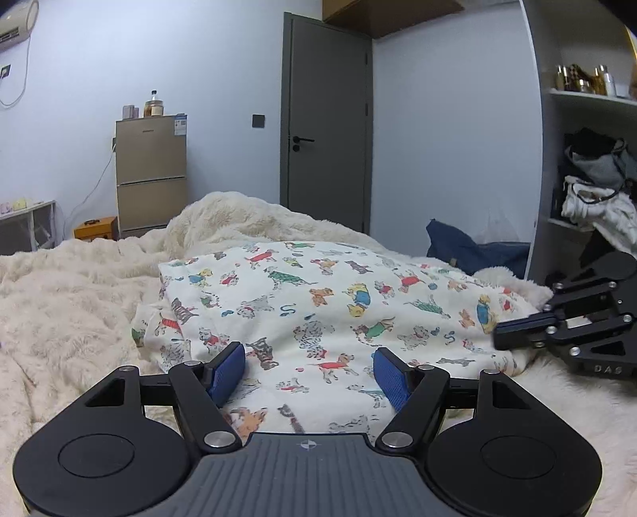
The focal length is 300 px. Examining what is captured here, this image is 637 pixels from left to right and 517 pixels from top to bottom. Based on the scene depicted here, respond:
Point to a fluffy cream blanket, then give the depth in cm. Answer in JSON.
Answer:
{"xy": [59, 318], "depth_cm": 37.6}

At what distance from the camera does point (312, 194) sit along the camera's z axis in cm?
211.0

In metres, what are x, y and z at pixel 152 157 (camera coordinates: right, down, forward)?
(-0.763, -0.600, 1.209)

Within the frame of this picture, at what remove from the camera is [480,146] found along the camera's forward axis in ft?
4.609

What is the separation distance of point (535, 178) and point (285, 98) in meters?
1.643

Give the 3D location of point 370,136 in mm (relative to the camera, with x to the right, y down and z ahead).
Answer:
(483, -1167, 2167)

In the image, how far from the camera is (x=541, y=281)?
977 mm

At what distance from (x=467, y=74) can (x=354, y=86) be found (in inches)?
36.52

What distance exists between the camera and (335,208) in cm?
224.3

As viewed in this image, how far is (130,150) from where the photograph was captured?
1.136 metres

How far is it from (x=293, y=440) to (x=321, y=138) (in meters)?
2.206

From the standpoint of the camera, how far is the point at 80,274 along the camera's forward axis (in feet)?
1.910

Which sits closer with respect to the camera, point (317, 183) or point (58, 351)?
point (58, 351)

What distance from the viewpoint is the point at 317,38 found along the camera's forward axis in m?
1.675

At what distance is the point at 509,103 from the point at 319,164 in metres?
1.372

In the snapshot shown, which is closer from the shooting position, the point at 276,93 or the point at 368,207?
the point at 276,93

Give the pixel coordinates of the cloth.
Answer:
(318, 318)

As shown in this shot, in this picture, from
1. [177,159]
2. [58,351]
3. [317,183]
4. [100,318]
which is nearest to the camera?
[58,351]

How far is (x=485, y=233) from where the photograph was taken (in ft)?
4.987
